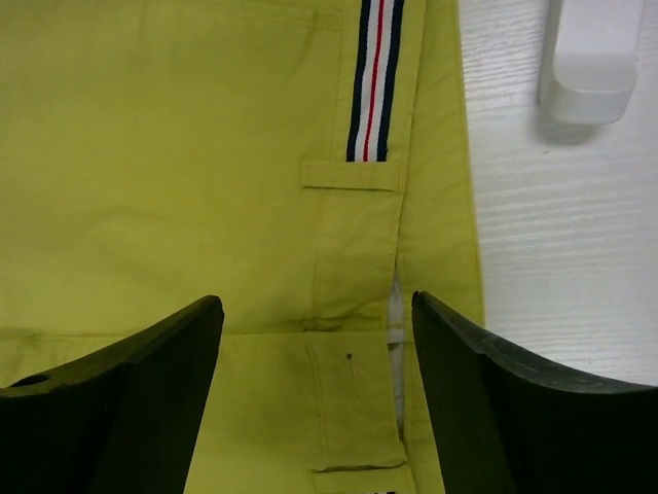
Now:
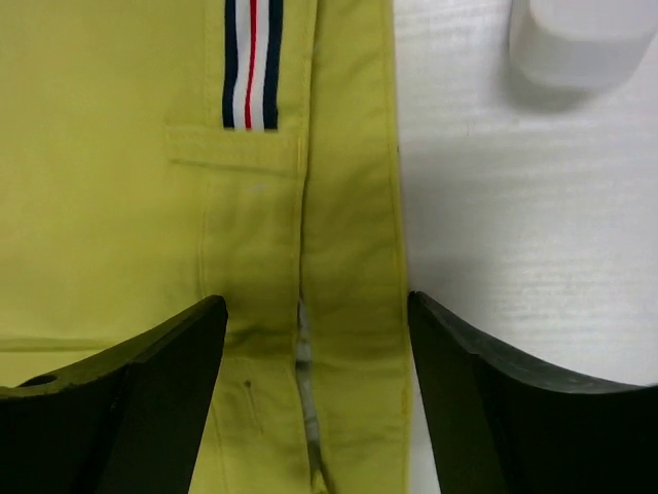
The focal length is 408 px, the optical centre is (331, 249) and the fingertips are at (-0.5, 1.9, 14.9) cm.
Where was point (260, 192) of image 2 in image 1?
[370, 205]
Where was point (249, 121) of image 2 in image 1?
[366, 157]
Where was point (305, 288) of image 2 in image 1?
[400, 277]
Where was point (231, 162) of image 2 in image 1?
[351, 184]
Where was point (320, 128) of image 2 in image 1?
[415, 160]
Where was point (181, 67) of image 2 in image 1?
[317, 123]
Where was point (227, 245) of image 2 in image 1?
[340, 245]
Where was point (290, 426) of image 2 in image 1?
[382, 394]
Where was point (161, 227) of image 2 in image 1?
[291, 234]
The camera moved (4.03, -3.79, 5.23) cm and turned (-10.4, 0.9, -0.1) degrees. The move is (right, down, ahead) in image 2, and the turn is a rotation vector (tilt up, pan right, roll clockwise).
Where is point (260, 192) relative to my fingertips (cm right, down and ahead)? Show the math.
Match in image 1: (370, 205)
Lens distortion: small
With the camera's turn undone = (370, 205) rotated by (10.4, -0.9, 0.1) degrees = (365, 128)
Parallax in x = 365 − 260 = 105 px
Pixels from centre = 365 − 331 = 34 px
Depth = (focal length × move right − pixels from centre × move ahead) / parallax = (408 × 4.03 − 34 × 5.23) / 105 = (1644.24 − 177.82) / 105 = 1466.42 / 105 = 14.0 cm
Right of the camera = (x − centre x) × depth / focal length = (260 − 331) × 14.0 / 408 = -2.4 cm
Down from the camera = (y − centre y) × depth / focal length = (192 − 249) × 14.0 / 408 = -2.0 cm
Offset = (right, down, depth) − fingertips = (-2.4, -2.0, 14.0) − (-0.5, 1.9, 14.9) = (-1.9, -3.9, -0.9) cm
Between the fingers? no
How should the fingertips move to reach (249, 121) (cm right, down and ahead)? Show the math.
Match in image 1: (366, 157)
Lens distortion: small
With the camera's turn undone = (366, 157) rotated by (10.4, -0.9, 0.1) degrees = (362, 75)
Parallax in x = 362 − 249 = 113 px
Pixels from centre = 362 − 331 = 31 px
Depth = (focal length × move right − pixels from centre × move ahead) / parallax = (408 × 4.03 − 31 × 5.23) / 113 = (1644.24 − 162.13) / 113 = 1482.11 / 113 = 13.1 cm
Right of the camera = (x − centre x) × depth / focal length = (249 − 331) × 13.1 / 408 = -2.6 cm
Down from the camera = (y − centre y) × depth / focal length = (121 − 249) × 13.1 / 408 = -4.1 cm
Offset = (right, down, depth) − fingertips = (-2.6, -4.1, 13.1) − (-0.5, 1.9, 14.9) = (-2.1, -6.0, -1.8) cm
Between the fingers? no
